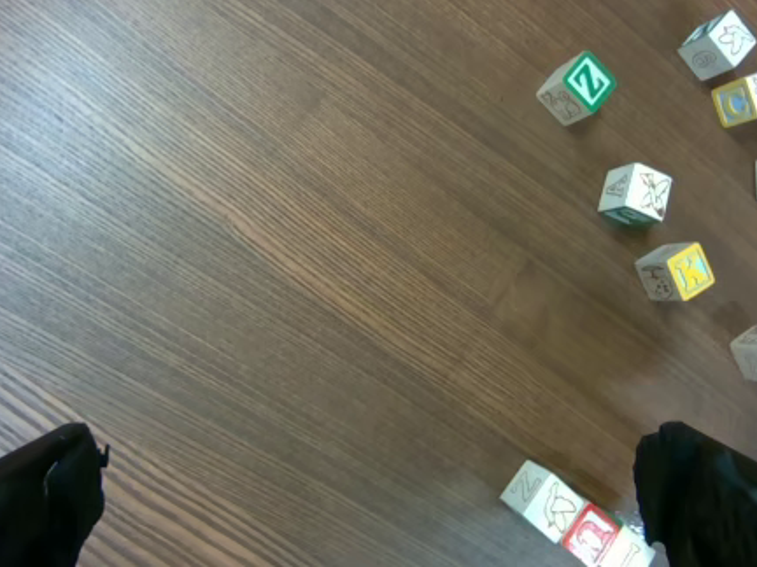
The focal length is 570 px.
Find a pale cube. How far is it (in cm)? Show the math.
Location: (635, 188)
Edge pixels: (605, 186), (666, 203)
Apparent span = sqrt((666 - 605)^2 + (203 - 186)^2) = 63 px
True span: about 3.8 cm
Distance = focal length * true span / apparent span = 570 * 3.8 / 63 = 34.4 cm
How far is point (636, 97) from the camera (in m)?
0.399
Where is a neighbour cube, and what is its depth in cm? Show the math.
Location: (721, 41)
Edge pixels: (701, 25), (733, 67)
Apparent span = sqrt((733 - 701)^2 + (67 - 25)^2) = 53 px
True span: about 3.6 cm
Distance = focal length * true span / apparent span = 570 * 3.6 / 53 = 38.7 cm
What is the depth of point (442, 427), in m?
0.344
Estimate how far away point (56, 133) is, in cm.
29.8
